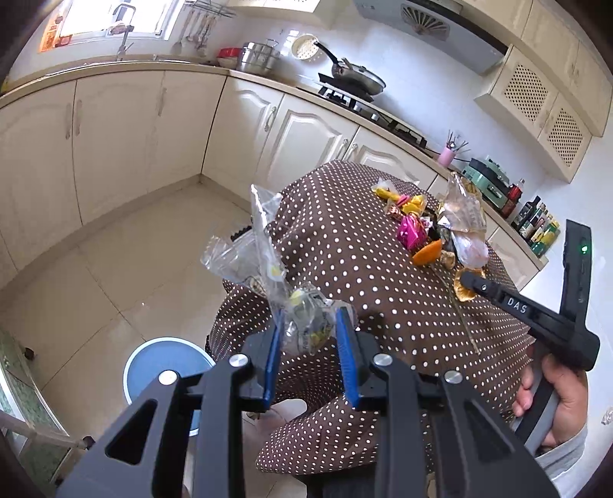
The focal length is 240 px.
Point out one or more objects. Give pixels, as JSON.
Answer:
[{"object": "bin", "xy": [161, 368]}, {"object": "crumpled clear bag", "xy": [268, 268]}]

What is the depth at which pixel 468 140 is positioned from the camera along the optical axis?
113.7cm

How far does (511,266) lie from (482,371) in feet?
3.821

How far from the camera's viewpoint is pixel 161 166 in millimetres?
1025

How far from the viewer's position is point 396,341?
0.171 metres

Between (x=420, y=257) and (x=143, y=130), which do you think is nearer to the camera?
(x=420, y=257)

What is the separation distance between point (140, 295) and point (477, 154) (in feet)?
6.579

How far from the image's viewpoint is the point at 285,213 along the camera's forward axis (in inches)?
13.15

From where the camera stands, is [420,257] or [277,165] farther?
[277,165]

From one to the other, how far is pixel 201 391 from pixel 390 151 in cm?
108.1

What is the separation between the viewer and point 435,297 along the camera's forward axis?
221mm

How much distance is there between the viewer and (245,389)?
0.066 meters

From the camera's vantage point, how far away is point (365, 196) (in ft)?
1.153

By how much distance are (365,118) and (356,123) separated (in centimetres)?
5.8

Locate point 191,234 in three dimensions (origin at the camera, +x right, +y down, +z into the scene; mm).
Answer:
(-601, -110, 1099)

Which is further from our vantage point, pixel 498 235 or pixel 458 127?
pixel 458 127

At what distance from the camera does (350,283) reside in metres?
0.206

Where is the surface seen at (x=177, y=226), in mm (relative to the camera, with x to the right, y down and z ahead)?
(-685, -152, 1090)
